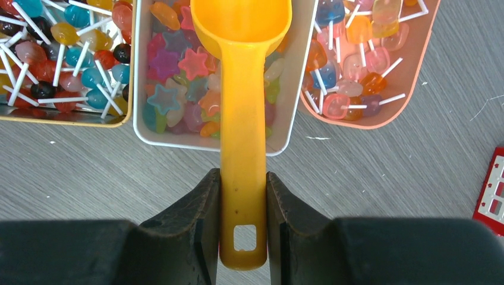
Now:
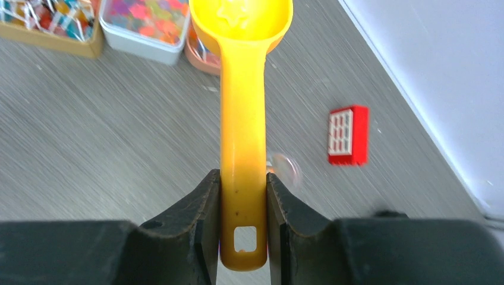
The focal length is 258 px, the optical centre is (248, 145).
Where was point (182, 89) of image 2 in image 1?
hidden
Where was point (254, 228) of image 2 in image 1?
moved
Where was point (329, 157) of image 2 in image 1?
[477, 216]
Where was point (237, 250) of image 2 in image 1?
moved
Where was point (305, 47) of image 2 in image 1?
[487, 38]
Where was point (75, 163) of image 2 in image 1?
hidden
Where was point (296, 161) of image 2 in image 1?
hidden
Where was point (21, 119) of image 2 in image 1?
hidden
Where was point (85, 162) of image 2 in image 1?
hidden
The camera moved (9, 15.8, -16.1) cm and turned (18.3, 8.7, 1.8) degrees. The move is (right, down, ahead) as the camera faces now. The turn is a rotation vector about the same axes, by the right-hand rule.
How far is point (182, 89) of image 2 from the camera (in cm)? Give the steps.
Same point in image 1: hidden, so can't triangulate
Estimated depth ~ 38.9 cm
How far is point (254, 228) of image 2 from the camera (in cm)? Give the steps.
Same point in image 1: it moved, so can't triangulate
Estimated depth ~ 11.9 cm
